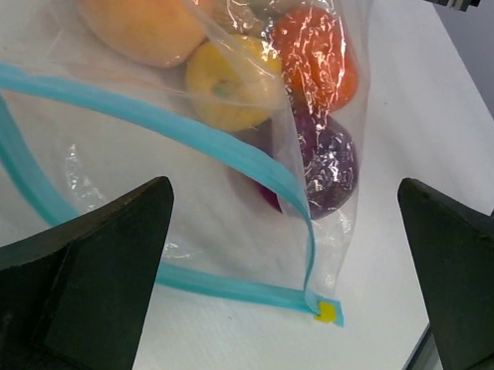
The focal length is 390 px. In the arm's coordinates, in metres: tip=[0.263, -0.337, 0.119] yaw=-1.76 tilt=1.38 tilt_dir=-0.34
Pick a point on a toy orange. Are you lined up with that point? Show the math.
Toy orange: at (326, 92)
Going straight down, the gripper lands at: (174, 237)
Offset right in the image ≈ 0.066 m
Offset up in the image ≈ 0.097 m
Image right, in the arm's axes = (cos(yaw), sin(yaw)) = (cos(-1.76), sin(-1.76)) = (-0.188, -0.982)
Image up, in the arm's axes = (-sin(yaw), cos(yaw)) = (0.982, -0.188)
Move = offset right × image right + offset up × image up = 0.066 × (-0.188, -0.982) + 0.097 × (0.982, -0.188) = (0.083, -0.083) m
Target = tip + move = (0.263, -0.337) + (0.083, -0.083) = (0.346, -0.420) m
Distance to move = √(0.083² + (-0.083)²) = 0.117 m
Lined up (within 0.02 m)? 0.117 ≥ 0.02, so no
